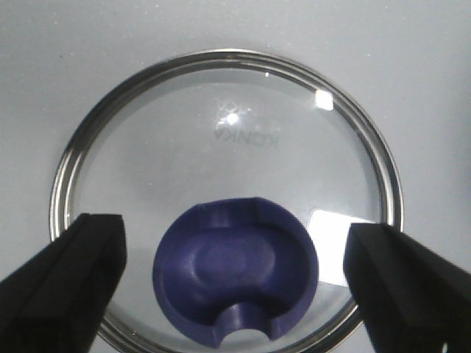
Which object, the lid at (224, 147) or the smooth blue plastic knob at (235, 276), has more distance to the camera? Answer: lid
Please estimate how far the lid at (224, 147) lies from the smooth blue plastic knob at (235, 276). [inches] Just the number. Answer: 2.7
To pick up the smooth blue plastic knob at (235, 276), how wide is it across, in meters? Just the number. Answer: 0.060
